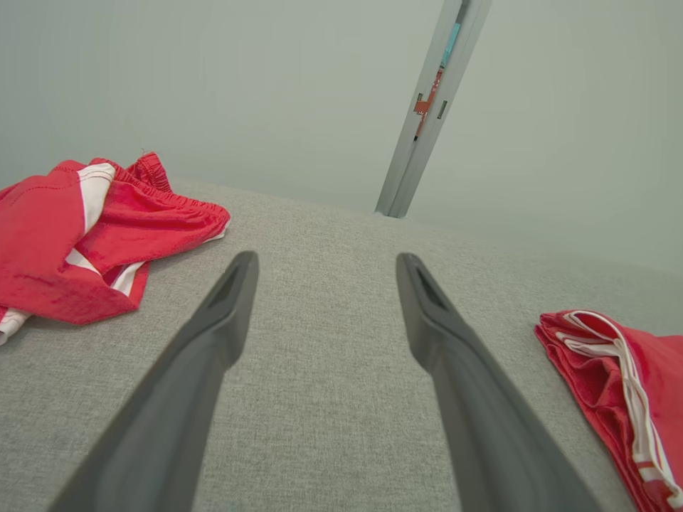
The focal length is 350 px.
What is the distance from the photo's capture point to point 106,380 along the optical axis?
18.9 cm

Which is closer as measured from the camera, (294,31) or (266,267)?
(266,267)

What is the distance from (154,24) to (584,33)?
0.775m

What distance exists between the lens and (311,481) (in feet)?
0.588

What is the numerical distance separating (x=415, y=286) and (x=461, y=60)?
0.696 meters

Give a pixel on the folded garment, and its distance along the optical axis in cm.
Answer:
(665, 399), 25.0 cm

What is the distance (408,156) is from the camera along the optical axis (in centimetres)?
73.9

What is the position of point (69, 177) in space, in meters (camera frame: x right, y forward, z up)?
(-0.206, 0.244, 0.060)

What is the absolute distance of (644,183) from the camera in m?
0.814

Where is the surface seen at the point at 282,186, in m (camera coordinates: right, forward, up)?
(-0.130, 0.751, 0.153)

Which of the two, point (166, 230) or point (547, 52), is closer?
point (166, 230)

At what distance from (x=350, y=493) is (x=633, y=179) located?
951mm

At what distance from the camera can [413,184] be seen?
77.6cm

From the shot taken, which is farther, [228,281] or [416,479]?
[416,479]

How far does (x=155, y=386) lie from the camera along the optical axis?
6.1 cm

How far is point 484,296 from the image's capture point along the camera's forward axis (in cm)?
35.4

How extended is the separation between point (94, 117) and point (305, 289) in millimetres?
654

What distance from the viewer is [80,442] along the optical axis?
0.533 ft
